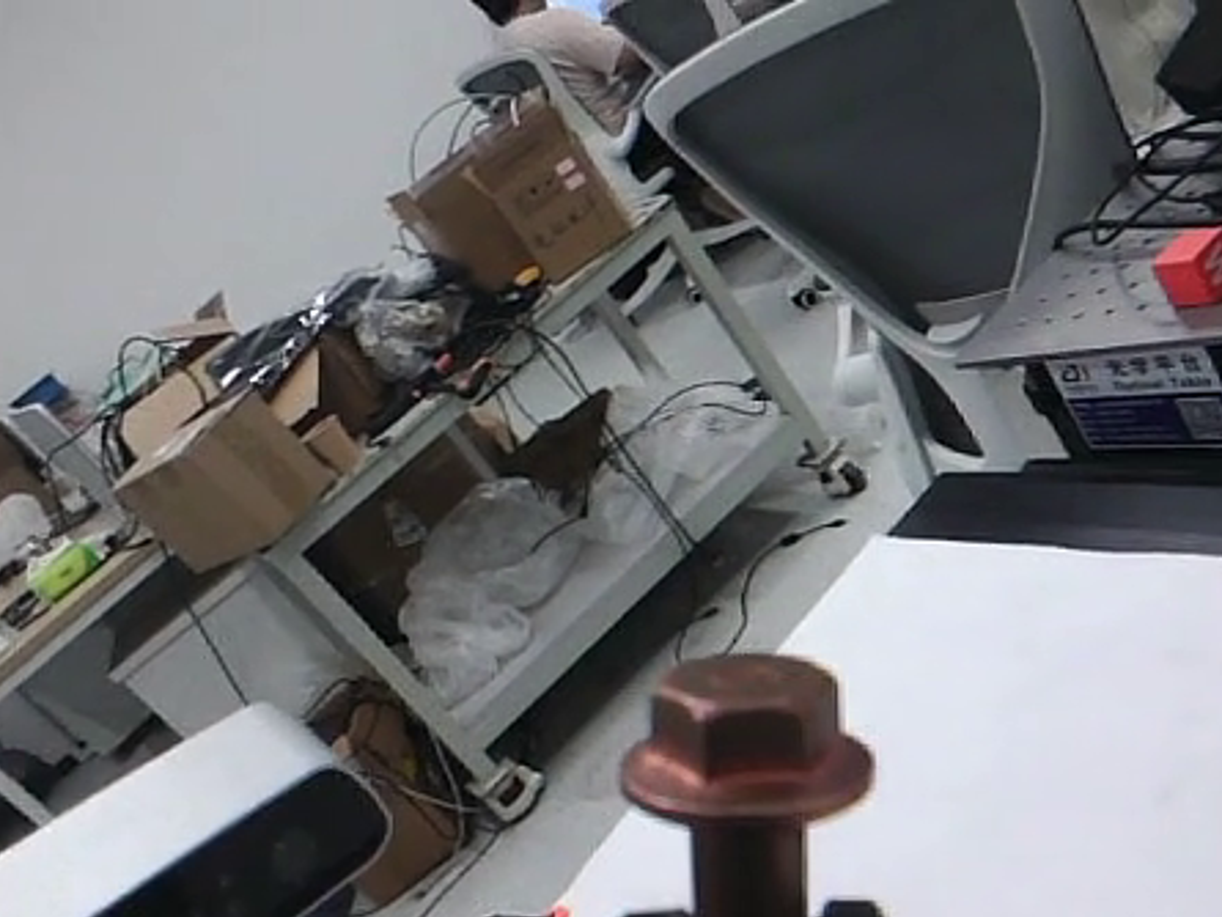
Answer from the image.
Horizontal move in the image needed to bring the cardboard box located at [237, 479] to the copper bolt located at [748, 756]: right.
The way the cardboard box located at [237, 479] must go, vertically in the frame, to land at the copper bolt is down.
the copper bolt is the destination; in depth from the camera, the cardboard box located at [237, 479] goes closer
